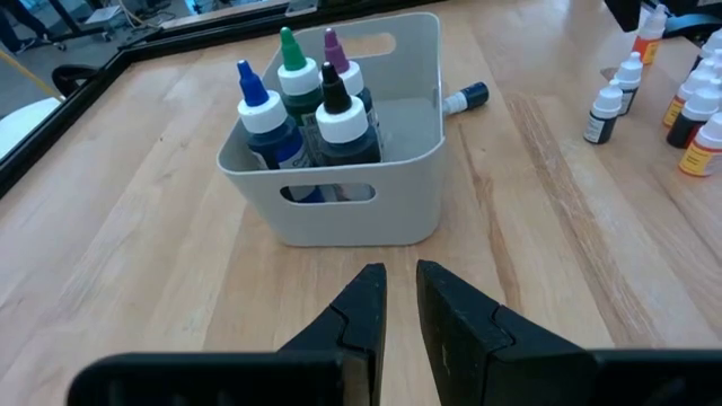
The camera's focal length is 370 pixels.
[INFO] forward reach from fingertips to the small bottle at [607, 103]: 6.8 in
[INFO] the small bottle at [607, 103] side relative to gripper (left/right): Right
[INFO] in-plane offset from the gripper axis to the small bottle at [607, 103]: Right 6.4 in / up 1.4 in
